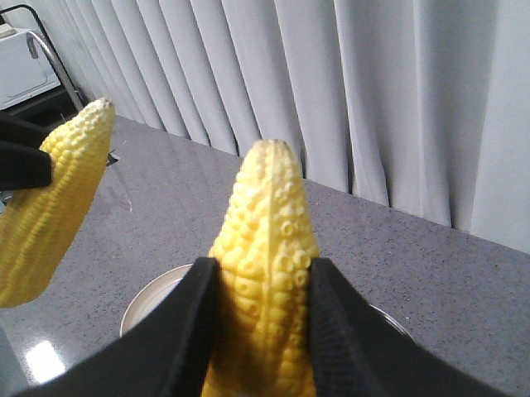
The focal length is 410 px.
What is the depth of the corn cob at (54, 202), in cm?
26.0
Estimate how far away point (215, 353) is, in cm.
10.6
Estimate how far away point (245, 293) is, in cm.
10.8
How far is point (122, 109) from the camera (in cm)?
159.6
